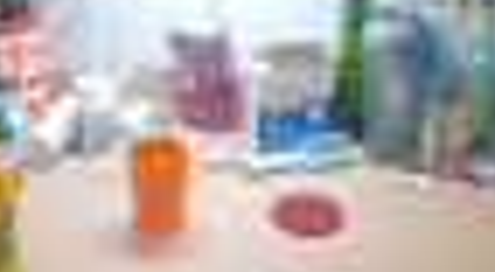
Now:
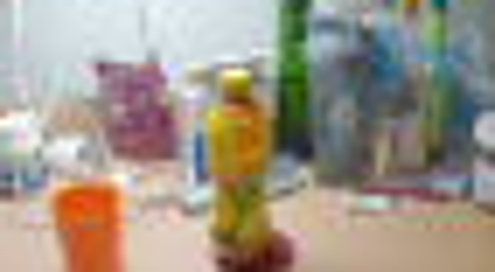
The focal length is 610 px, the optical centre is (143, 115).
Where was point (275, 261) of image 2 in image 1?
[327, 225]
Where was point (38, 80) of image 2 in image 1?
[114, 49]
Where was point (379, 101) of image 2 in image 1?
[430, 90]
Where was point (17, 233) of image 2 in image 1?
[86, 183]
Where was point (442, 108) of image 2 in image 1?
[487, 100]
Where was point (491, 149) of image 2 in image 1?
out of view
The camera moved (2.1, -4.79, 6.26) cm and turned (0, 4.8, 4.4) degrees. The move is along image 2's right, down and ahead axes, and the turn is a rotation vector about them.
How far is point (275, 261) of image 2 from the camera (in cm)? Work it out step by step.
Match in image 1: (327, 225)
Lens distortion: too large to triangulate
Estimated depth ≈ 64.8 cm
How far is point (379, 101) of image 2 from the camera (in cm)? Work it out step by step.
Match in image 1: (430, 90)
Lens distortion: too large to triangulate
Estimated depth ≈ 76.1 cm
